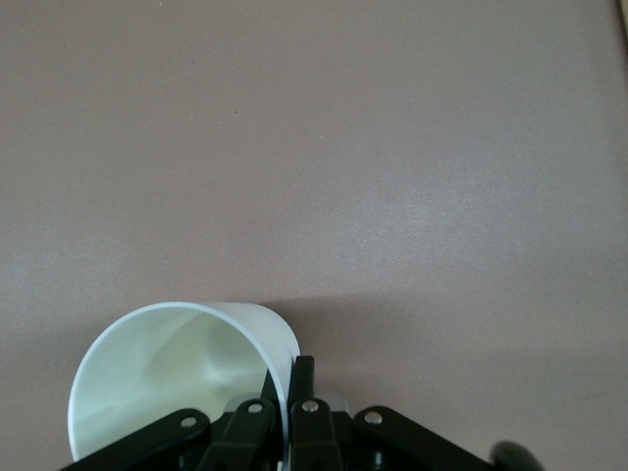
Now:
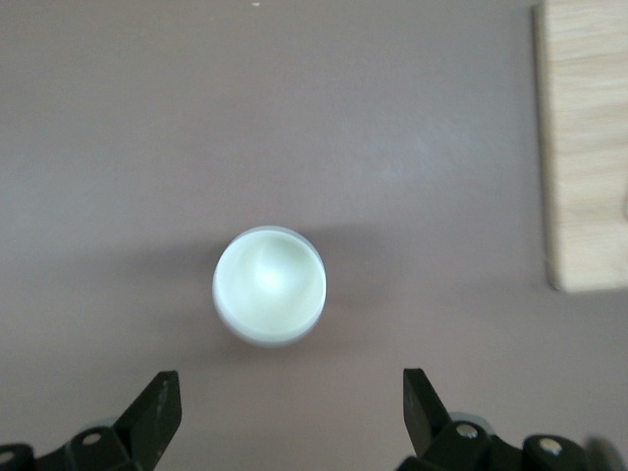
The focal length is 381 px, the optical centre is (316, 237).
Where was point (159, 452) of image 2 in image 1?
on the gripper
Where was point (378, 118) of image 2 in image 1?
[394, 127]
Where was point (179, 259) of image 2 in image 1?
[90, 341]
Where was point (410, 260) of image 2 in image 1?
[456, 342]
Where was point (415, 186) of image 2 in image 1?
[456, 225]
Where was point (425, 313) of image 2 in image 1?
[486, 433]
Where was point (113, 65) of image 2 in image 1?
[23, 64]
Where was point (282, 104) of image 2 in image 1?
[254, 111]
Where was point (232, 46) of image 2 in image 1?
[187, 37]
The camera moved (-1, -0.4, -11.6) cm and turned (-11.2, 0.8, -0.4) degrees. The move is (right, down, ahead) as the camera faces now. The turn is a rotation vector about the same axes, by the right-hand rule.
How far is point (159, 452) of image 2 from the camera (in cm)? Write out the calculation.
Same point in image 1: it moves with the camera, so can't triangulate
Depth ≈ 12.9 cm
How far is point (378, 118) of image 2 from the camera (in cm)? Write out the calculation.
Same point in image 1: (394, 127)
Lens distortion: small
Corrected for the turn = (394, 127) rotated by (11.2, -0.8, 0.4) degrees = (396, 41)
Parallax in y = 41 - 118 = -77 px
Pixels from centre = 41 - 237 = -196 px
Depth = (focal length * move down - pixels from centre * move ahead) / parallax = (381 * (-0.4) - (-196) * (-11.6)) / (-77) = (-152.4 - 2273.6) / (-77) = -2426 / (-77) = 31.5 cm
